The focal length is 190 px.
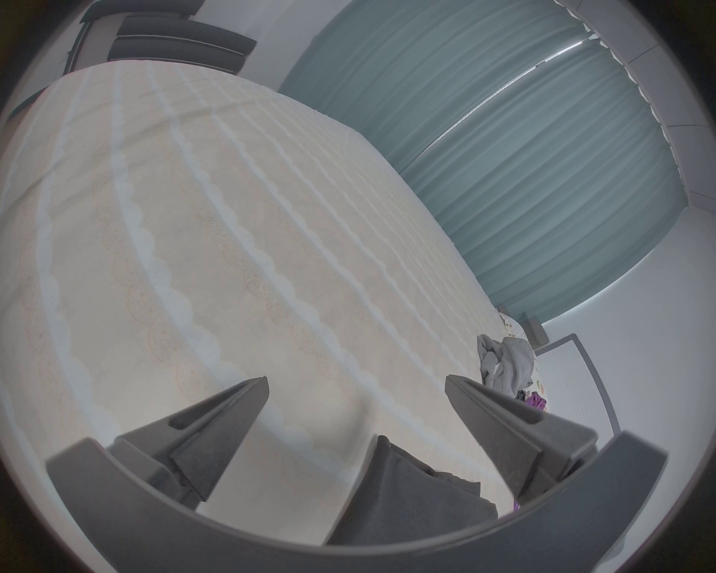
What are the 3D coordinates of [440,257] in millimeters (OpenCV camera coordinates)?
(274, -95, 595)

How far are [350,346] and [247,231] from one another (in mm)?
139

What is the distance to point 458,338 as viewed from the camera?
361 mm

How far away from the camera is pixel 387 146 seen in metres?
1.223

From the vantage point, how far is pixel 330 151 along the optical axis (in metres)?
0.416

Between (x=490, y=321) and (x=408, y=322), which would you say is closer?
(x=408, y=322)

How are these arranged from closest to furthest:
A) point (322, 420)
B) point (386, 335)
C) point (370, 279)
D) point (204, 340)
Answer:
point (204, 340) < point (322, 420) < point (386, 335) < point (370, 279)

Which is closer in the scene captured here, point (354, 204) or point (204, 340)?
point (204, 340)

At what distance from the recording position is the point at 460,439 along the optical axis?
0.208 meters

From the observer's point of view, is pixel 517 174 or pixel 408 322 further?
pixel 517 174

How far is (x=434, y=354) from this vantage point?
0.869ft

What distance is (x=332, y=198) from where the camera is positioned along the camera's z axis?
29.1cm

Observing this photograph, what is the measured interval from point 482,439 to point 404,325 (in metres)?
0.195

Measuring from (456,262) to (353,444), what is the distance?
2.583ft

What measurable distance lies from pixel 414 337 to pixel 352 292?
0.112 m

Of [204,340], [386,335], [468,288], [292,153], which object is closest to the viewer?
[204,340]

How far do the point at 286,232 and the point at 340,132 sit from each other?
2.328 feet

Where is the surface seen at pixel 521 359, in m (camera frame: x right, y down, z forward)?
(0.388, 0.172, 0.350)

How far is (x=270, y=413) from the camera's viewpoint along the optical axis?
3.97 inches

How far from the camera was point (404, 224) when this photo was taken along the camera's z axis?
0.486m

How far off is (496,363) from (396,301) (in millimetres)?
338

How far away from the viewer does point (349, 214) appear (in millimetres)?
300

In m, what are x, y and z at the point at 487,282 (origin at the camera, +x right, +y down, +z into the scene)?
(1.030, -0.030, 1.335)
